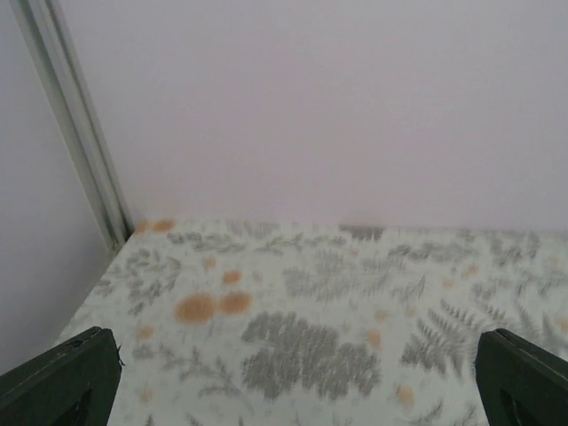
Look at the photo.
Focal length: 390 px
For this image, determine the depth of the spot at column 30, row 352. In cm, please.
Roughly 38.8cm from the viewpoint.

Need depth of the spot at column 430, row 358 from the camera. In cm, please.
It's about 33.4cm away.

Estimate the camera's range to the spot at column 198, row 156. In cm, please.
That's 46.6cm.

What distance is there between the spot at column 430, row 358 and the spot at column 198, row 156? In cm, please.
Just about 33.1cm.

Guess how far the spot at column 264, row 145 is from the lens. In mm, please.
Maybe 446mm.

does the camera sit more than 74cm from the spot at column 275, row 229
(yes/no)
No

